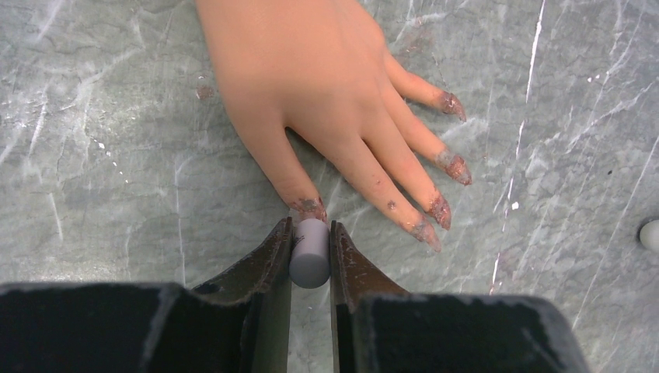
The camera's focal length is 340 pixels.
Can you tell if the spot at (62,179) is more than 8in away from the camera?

nope

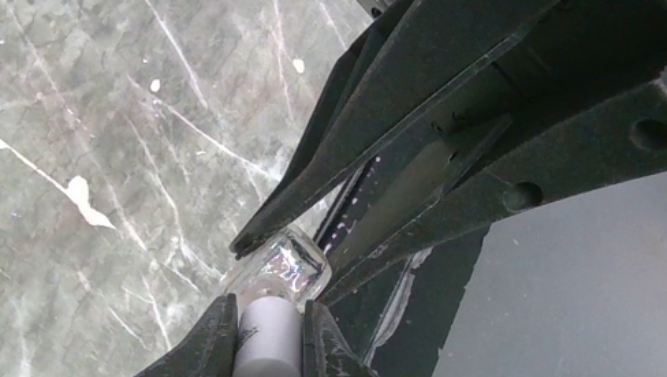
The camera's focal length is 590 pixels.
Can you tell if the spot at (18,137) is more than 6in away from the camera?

yep

